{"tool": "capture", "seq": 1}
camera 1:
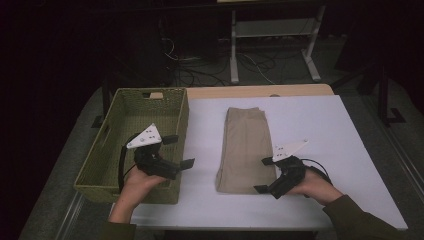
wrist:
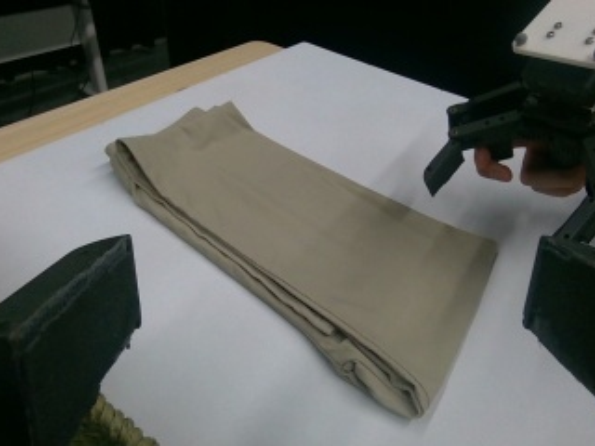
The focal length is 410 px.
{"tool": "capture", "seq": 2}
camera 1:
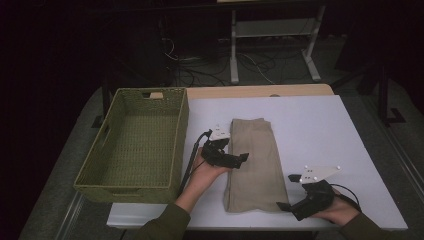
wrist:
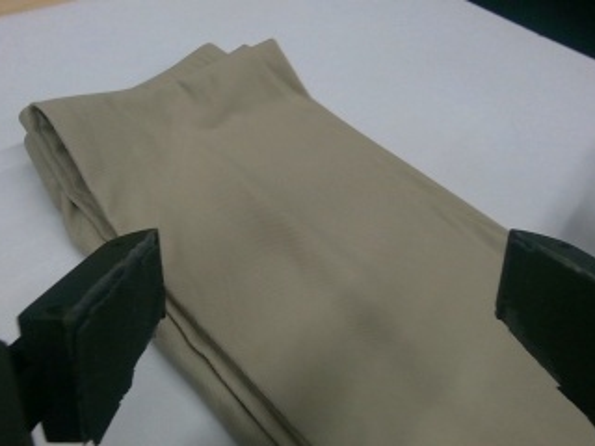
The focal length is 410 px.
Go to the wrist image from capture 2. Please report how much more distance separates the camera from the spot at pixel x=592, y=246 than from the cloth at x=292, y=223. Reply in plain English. by 1.2 inches
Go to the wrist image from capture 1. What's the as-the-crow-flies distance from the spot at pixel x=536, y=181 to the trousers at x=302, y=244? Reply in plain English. My estimate is 7.6 inches.
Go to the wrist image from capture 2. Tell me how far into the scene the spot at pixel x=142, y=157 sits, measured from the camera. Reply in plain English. Somewhere near 7.9 inches.
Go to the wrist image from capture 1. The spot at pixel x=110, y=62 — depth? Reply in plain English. I'd say 82.3 inches.
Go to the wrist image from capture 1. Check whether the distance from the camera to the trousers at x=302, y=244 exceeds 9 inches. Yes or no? Yes
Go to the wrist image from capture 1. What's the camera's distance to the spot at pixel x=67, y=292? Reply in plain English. It's about 2.5 inches away.
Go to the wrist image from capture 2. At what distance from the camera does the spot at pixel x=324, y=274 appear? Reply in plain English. 7.0 inches from the camera.
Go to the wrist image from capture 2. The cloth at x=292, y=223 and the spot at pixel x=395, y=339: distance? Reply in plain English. Roughly 2.7 inches.
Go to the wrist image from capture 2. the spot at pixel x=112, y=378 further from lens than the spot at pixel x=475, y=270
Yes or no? No
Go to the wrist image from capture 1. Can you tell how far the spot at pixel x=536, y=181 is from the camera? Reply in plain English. The spot at pixel x=536, y=181 sits about 12.7 inches away.
